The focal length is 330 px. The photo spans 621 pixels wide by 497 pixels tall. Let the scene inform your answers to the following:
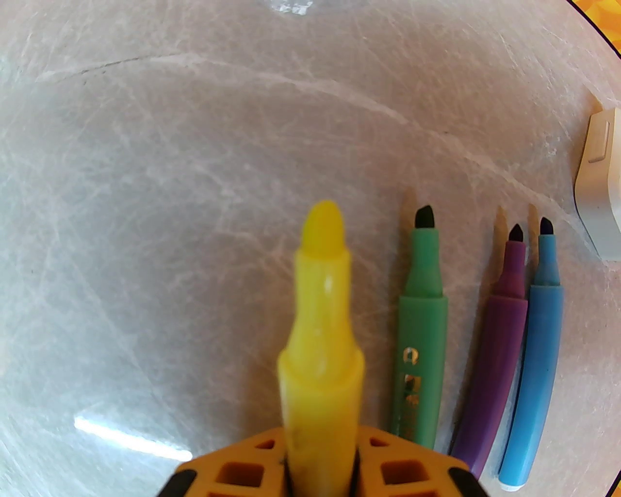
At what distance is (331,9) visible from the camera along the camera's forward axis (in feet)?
0.301

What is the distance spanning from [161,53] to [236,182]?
5.7cm

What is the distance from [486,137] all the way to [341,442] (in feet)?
0.373

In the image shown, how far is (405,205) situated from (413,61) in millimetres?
57

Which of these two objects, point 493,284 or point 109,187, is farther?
point 493,284

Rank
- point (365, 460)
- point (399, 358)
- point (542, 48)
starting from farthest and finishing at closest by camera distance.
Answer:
point (542, 48)
point (399, 358)
point (365, 460)

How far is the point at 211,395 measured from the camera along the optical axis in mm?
88

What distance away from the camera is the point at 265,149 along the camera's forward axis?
0.089 m

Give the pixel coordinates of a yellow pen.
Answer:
[319,311]

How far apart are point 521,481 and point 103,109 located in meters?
0.221

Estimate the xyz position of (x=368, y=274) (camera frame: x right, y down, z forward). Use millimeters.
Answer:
(16, 2, 96)

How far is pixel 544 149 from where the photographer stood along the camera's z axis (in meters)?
0.111

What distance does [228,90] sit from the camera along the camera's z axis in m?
0.087

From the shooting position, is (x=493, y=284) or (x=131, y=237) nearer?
(x=131, y=237)

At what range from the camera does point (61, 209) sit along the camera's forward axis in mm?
77

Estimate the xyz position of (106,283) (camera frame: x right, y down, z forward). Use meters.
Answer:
(-0.061, 0.005, 0.081)

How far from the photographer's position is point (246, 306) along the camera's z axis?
0.089 m

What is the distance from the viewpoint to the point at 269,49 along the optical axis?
0.088 metres
